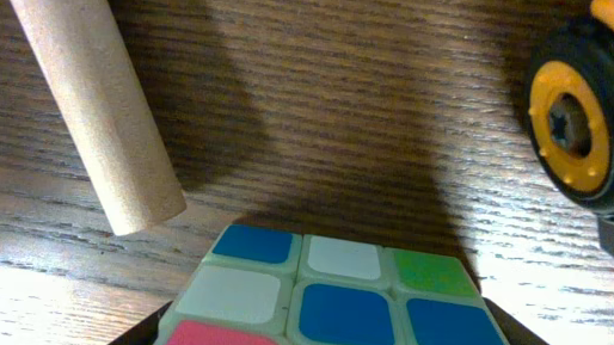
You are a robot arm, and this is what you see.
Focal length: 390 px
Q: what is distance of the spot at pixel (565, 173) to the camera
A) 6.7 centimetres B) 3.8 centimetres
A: A)
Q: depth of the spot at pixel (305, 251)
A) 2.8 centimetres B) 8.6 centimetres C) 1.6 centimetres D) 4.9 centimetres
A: B)
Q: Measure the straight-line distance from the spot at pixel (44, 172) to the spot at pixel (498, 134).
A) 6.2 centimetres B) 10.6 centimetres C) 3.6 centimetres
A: B)
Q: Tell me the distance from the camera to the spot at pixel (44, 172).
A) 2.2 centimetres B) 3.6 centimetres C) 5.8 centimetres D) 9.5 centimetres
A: D)
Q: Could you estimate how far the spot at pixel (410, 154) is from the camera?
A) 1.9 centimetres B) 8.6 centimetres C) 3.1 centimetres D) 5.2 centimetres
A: B)
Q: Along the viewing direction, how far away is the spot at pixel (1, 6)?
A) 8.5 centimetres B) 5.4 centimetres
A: A)
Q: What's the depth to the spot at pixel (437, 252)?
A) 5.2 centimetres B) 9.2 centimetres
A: B)
